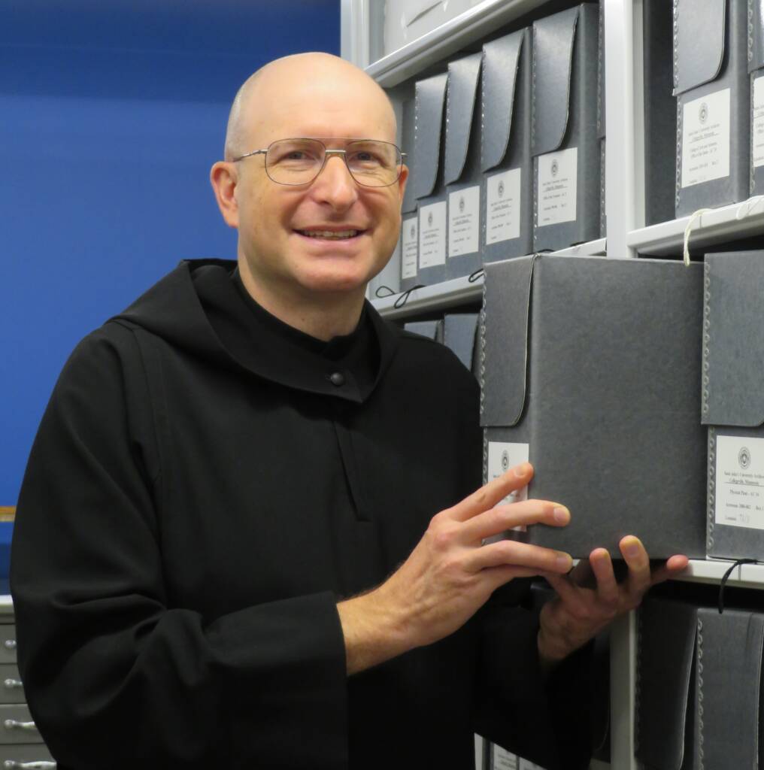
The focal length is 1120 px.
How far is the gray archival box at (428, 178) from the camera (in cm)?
185.4
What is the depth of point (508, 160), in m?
1.639
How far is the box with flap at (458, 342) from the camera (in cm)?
173.2
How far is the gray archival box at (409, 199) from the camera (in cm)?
196.2
